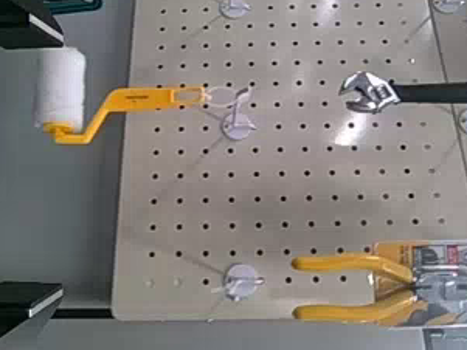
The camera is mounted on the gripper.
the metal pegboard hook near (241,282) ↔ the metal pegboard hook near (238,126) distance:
17 centimeters
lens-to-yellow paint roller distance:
30 centimeters
